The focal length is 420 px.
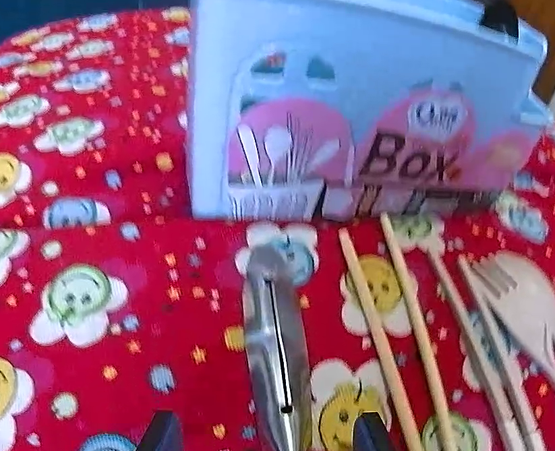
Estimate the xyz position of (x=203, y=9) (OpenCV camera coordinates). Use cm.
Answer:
(-2.4, -7.6, 12.9)

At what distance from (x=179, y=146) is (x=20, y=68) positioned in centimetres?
19.2

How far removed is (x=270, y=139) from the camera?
6.48 inches

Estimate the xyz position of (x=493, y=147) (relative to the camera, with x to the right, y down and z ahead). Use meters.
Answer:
(0.109, -0.045, 0.193)

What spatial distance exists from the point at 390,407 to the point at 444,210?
0.408 feet

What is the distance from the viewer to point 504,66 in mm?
154

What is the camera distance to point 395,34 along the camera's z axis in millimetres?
138

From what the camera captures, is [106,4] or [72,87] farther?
[106,4]

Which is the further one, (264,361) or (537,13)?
(537,13)

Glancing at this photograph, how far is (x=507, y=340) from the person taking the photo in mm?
163

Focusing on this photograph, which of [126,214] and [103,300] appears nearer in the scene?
[103,300]

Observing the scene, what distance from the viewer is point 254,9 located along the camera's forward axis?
0.419 ft

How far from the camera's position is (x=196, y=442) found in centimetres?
12.0

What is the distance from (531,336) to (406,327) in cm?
6.4

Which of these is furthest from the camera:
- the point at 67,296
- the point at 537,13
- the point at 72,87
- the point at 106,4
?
the point at 537,13

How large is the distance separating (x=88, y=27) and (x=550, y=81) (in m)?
1.535

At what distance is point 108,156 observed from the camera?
8.71 inches

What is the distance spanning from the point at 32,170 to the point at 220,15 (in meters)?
0.145

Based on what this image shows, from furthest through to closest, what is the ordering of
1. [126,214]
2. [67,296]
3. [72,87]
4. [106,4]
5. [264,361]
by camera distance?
[106,4] > [72,87] > [126,214] > [67,296] > [264,361]

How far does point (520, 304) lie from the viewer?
169 mm

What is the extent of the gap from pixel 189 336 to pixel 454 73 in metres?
0.148

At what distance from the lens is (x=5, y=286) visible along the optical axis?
5.90 inches

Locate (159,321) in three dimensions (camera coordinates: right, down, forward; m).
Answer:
(-0.044, 0.035, 0.148)
